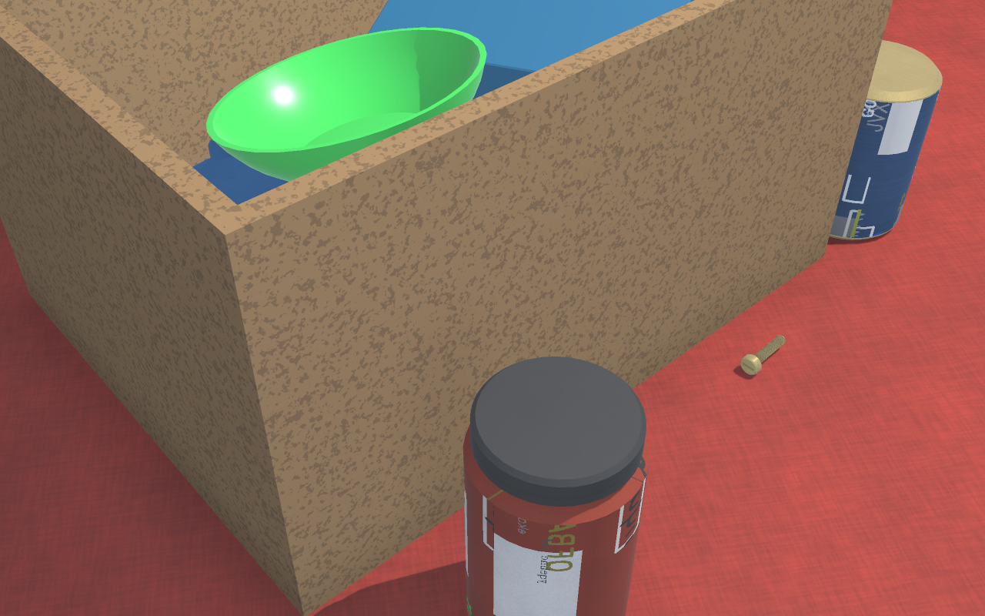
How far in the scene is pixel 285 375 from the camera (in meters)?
0.391

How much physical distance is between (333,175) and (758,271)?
0.339 metres

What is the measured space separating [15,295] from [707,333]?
42.2 cm

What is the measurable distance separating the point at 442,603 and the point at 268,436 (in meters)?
0.139

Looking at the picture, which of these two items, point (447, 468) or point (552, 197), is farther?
point (447, 468)

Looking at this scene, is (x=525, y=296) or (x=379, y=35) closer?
(x=525, y=296)

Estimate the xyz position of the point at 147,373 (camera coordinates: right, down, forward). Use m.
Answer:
(-0.165, 0.031, 0.505)

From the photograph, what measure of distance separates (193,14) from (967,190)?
1.730 feet

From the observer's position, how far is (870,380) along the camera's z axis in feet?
1.964

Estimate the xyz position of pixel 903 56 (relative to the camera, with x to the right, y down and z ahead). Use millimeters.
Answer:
(254, -155, 655)

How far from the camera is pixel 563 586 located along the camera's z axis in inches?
16.27

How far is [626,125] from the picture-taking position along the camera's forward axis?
1.501ft

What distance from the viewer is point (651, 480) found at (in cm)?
54.4

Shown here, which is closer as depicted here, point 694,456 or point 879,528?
point 879,528

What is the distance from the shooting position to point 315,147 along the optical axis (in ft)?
1.409

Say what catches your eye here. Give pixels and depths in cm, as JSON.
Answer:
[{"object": "bolt", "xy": [756, 359], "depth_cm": 59.5}]

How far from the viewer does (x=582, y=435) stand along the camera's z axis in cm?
39.3

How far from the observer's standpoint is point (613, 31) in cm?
56.0
